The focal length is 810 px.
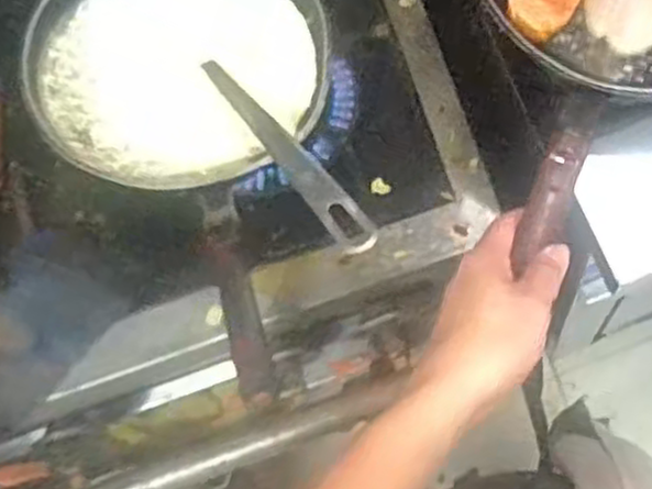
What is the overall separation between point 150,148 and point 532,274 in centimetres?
46.2

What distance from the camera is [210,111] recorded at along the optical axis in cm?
87.3

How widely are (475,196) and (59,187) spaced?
40.9 cm

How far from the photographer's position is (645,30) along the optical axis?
633 millimetres

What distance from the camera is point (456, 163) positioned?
779 mm

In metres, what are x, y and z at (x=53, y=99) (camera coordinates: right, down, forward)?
(-0.245, -0.138, 0.837)

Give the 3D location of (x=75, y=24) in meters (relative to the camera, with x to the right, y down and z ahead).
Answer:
(-0.235, -0.216, 0.863)

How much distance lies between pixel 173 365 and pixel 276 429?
117 millimetres

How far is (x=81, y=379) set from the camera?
0.819 metres

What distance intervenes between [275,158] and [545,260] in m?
0.320

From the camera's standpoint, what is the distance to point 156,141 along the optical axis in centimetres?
85.0

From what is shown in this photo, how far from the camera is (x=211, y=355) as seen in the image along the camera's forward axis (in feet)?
2.641

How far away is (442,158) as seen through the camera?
785 millimetres

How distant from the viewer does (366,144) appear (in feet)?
2.685

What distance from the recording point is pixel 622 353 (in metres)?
1.468

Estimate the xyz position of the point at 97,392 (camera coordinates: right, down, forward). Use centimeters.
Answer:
(-19.7, 13.2, 81.2)
